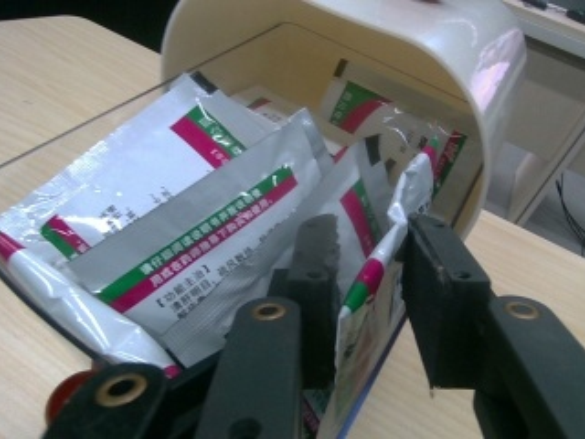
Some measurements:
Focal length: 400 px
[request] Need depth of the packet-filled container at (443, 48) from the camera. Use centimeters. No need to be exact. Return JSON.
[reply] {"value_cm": 11}
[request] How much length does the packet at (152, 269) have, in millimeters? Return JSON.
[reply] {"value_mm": 70}
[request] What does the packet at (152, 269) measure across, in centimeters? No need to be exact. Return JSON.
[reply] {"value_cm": 2}
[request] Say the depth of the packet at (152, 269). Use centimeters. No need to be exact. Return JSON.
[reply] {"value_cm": 9}
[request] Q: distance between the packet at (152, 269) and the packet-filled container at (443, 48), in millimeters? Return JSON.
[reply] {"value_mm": 96}
